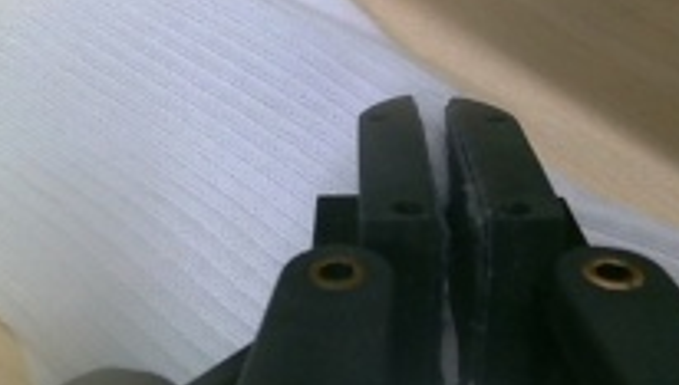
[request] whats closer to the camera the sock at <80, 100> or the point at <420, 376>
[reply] the point at <420, 376>
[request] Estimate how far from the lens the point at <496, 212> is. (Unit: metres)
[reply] roughly 0.07 metres
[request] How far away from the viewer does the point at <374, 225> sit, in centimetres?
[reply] roughly 8 centimetres
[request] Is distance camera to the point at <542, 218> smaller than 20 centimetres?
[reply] yes
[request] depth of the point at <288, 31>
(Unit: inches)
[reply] roughly 5 inches
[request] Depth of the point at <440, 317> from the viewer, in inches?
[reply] roughly 3 inches
